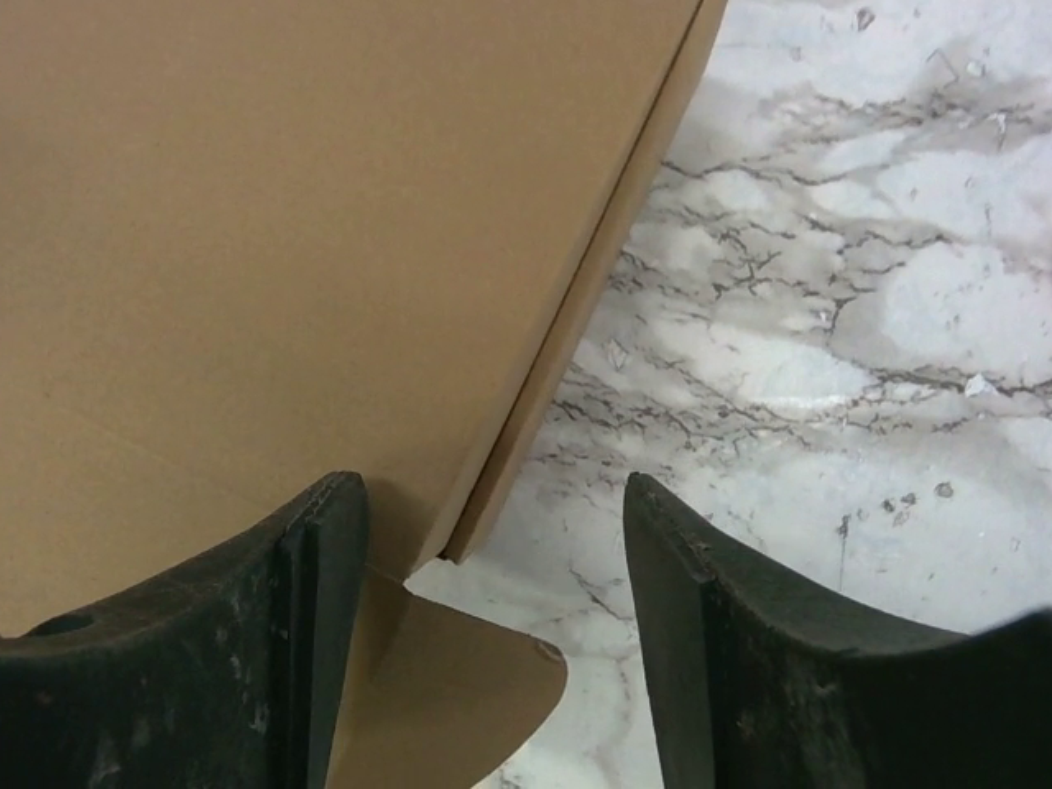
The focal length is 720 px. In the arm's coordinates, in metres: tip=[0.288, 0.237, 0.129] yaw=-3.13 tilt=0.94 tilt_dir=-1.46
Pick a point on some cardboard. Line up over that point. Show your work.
Cardboard: at (216, 230)
Spot straight below the gripper: (547, 468)
Error right in the picture ~ -0.071 m
Error up in the picture ~ 0.062 m
Picture right, in the arm's axes = (cos(yaw), sin(yaw)) = (cos(-3.13), sin(-3.13)) = (-1.000, -0.012)
Picture up, in the arm's axes = (-sin(yaw), cos(yaw)) = (0.012, -1.000)
Move = error right * picture right + error up * picture up = -0.071 * (-1.000, -0.012) + 0.062 * (0.012, -1.000) = (0.072, -0.061) m
New position = tip + move = (0.288, 0.237) + (0.072, -0.061) = (0.360, 0.176) m
Distance to move = sqrt(0.072**2 + (-0.061)**2) = 0.094 m
Lined up to begin with (within 0.02 m)? 0.094 >= 0.02, so no
